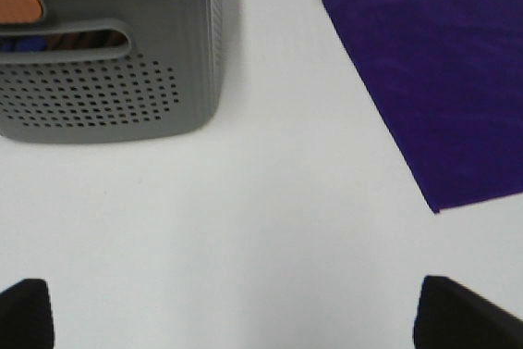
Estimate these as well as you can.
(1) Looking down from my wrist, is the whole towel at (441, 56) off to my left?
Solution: No
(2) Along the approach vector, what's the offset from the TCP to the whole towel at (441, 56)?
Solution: 39.0cm
